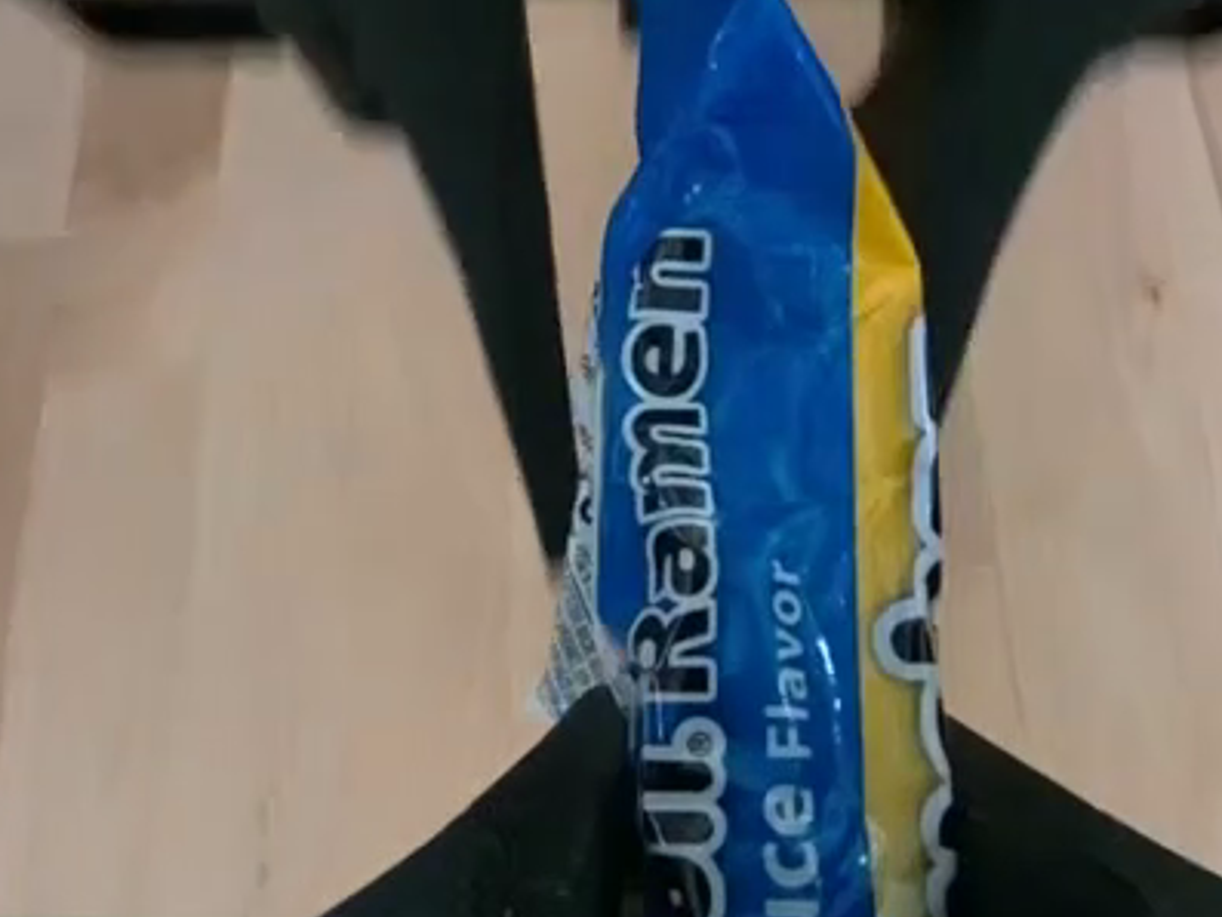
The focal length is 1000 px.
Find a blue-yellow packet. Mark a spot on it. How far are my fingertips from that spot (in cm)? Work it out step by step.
Where the fingertips would meet: at (744, 722), depth ≈ 11.0 cm
Blue-yellow packet: at (755, 552), depth ≈ 8.4 cm
Ahead = object depth - fingertip depth = 8.4 - 11.0 = -2.6 cm
Right of the fingertips ≈ -0.1 cm
Down from the fingertips ≈ -1.9 cm
Total distance = √(ahead² + right² + down²) = √((-2.6)² + (-0.1)² + (-1.9)²) = 3.2 cm
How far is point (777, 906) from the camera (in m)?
0.078
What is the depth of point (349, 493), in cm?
29.7
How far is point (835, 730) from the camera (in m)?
0.080
